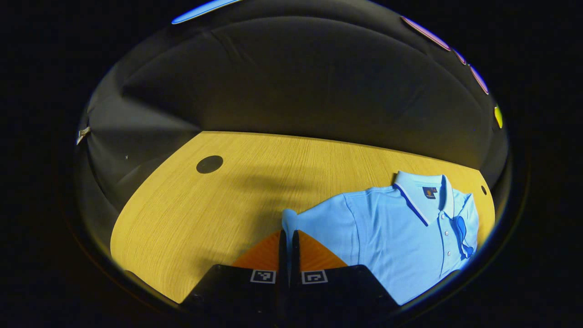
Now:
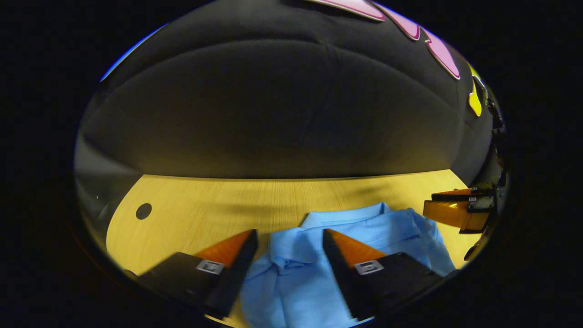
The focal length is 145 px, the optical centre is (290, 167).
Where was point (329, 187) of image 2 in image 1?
[407, 156]
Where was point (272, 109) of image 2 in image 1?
[397, 83]
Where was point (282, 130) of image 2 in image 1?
[397, 100]
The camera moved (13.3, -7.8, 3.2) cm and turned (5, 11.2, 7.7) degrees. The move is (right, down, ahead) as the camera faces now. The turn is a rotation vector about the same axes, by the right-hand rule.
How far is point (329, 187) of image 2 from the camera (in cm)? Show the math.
Match in image 1: (407, 156)
Lens distortion: too large to triangulate
Depth ≈ 27.0 cm
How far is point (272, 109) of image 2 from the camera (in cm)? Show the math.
Match in image 1: (397, 83)
Lens distortion: too large to triangulate
Depth ≈ 15.0 cm
